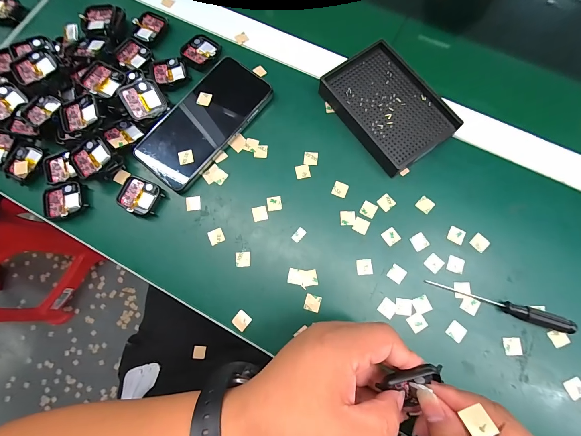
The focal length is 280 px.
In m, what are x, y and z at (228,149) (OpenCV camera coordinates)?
(-0.071, -0.079, 0.325)

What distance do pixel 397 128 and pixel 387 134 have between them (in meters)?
0.01

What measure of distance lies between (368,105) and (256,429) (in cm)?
31.1

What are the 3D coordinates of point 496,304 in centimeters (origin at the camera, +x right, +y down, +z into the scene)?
(20.1, 8.4, 27.4)

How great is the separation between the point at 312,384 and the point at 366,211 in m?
0.18

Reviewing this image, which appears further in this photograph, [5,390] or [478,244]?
[5,390]

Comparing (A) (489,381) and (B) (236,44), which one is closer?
(A) (489,381)

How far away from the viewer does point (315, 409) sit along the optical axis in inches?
6.48

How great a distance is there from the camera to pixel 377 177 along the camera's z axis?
31.2 centimetres

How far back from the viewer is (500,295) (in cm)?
27.9

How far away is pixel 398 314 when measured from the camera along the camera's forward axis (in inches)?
10.96

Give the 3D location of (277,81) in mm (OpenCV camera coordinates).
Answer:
(-16, -167, 345)

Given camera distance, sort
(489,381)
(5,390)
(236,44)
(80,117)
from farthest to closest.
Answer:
(5,390), (236,44), (80,117), (489,381)

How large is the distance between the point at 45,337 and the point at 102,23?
111.3 centimetres

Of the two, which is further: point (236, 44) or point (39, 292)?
point (39, 292)

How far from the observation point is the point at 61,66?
31.0 centimetres

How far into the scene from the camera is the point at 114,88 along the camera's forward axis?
31.7cm

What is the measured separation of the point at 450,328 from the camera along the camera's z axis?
273 millimetres

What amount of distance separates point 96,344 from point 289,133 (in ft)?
3.48

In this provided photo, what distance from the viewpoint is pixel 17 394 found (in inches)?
37.42

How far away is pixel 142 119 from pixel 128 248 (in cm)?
14.6

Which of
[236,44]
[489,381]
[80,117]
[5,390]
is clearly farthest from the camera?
[5,390]

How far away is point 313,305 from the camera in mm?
284
